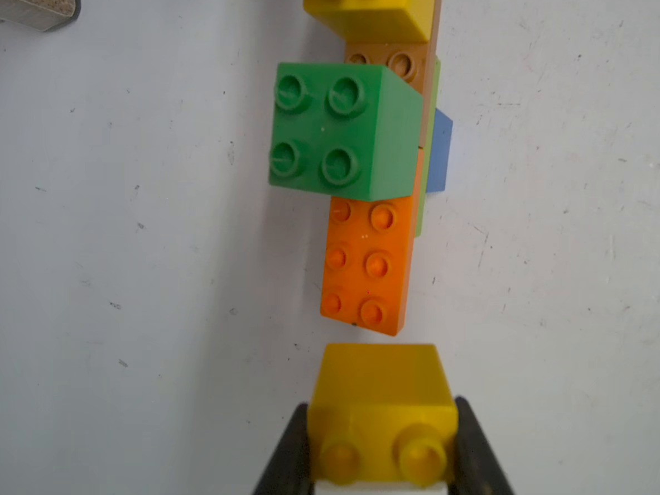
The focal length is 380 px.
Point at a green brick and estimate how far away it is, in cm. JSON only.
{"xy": [346, 110], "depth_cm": 8.9}
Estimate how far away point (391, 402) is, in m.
0.08
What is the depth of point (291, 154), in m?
0.10
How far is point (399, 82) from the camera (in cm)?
9.6
